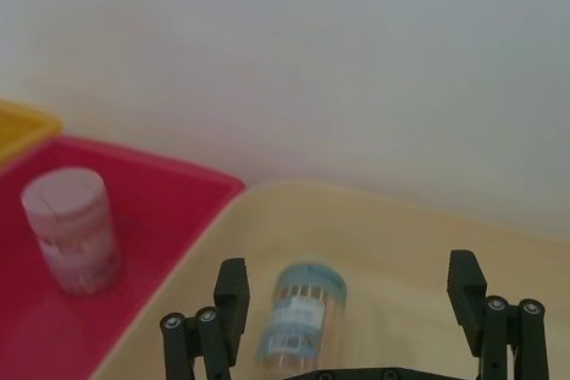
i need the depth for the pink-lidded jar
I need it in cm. 30.6
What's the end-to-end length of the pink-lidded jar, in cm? 8.9
